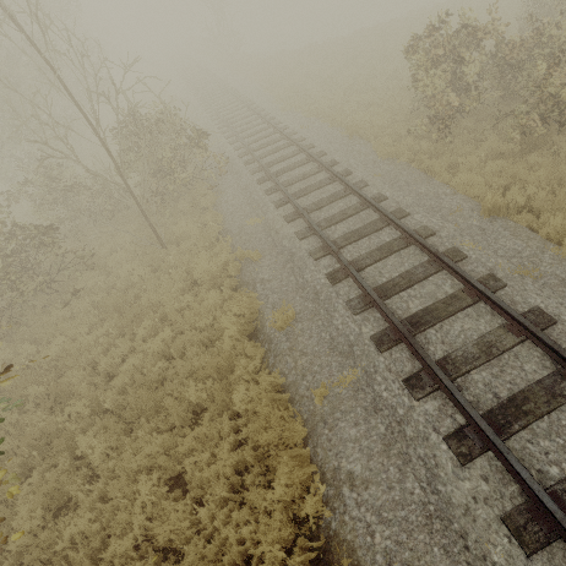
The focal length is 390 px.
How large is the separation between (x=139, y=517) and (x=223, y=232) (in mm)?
7739

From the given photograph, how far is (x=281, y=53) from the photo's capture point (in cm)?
3203

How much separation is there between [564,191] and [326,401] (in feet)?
23.2

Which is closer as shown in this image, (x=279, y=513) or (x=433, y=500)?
(x=433, y=500)

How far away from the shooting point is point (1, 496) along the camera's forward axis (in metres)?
7.60

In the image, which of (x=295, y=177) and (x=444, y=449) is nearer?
(x=444, y=449)

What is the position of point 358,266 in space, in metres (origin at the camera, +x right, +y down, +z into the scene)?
(1.60, -0.36, 8.06)

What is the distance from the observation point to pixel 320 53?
89.2 feet

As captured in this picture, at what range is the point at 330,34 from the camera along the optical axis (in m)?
34.8

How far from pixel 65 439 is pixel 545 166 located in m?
12.2

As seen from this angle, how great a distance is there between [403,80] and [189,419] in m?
16.6

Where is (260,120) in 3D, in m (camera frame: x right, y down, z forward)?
(-0.99, -7.67, 18.42)

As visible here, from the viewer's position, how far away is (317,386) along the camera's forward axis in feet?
21.4

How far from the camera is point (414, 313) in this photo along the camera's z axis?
6.62 meters

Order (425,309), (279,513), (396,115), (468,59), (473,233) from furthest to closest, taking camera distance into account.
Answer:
(396,115)
(468,59)
(473,233)
(425,309)
(279,513)

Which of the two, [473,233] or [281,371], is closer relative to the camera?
[281,371]

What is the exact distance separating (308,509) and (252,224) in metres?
7.75

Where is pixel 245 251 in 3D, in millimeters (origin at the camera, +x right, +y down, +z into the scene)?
(-895, -810, 10061)

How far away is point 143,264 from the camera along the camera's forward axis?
39.7ft

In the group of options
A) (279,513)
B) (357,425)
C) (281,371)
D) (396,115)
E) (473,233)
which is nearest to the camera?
(279,513)

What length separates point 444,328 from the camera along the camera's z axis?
6229 millimetres
